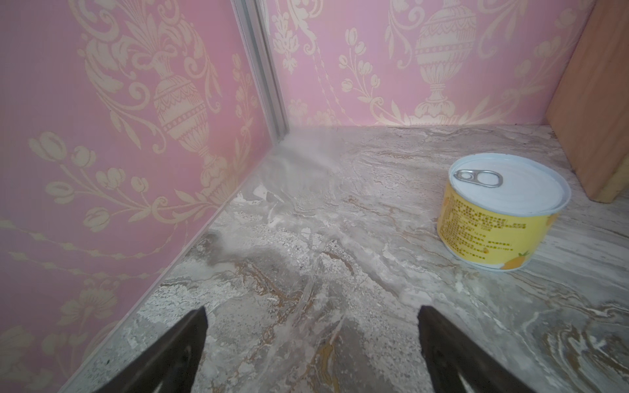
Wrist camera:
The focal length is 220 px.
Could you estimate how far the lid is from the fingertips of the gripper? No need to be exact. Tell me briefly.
I'd put it at 0.18 meters.

